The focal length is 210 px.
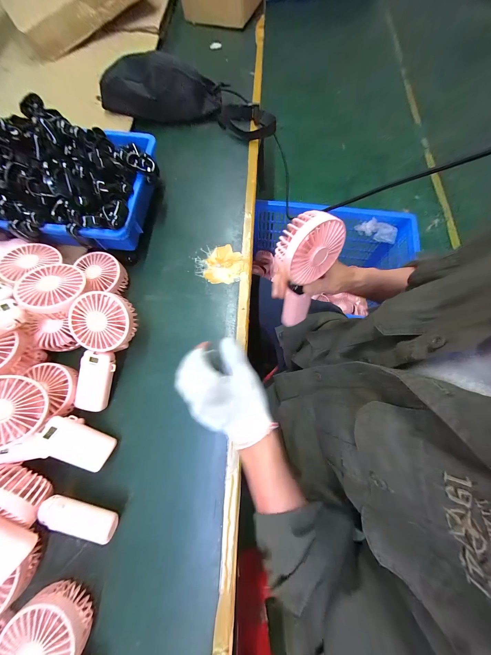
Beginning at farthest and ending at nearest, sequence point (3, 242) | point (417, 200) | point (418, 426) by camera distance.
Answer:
1. point (417, 200)
2. point (3, 242)
3. point (418, 426)

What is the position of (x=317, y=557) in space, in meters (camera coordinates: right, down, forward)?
(0.076, 0.242, 0.219)

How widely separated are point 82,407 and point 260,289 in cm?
45.1

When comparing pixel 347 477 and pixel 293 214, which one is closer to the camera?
pixel 347 477

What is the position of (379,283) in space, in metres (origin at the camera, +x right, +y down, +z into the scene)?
(0.226, -0.073, 0.351)

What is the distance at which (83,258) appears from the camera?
1.251 ft

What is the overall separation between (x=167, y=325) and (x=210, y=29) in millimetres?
974

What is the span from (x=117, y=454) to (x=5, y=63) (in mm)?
1118

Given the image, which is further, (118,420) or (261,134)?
(261,134)

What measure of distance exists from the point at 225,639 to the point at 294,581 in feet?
0.523

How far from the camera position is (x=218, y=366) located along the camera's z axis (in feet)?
0.824

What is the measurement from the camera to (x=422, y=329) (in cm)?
21.6

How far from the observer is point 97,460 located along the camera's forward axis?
297 millimetres

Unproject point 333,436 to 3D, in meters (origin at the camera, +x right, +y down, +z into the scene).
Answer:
(0.115, 0.142, 0.271)

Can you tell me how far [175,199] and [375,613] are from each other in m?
0.665

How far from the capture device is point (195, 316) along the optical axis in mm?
383

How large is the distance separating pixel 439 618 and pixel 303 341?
382 millimetres

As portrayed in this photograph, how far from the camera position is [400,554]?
0.162 m

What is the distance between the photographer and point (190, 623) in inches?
10.46

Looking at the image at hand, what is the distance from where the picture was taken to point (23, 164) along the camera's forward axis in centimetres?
35.9

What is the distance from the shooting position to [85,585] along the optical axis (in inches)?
10.95

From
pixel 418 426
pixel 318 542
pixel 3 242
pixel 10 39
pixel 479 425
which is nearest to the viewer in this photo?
pixel 479 425
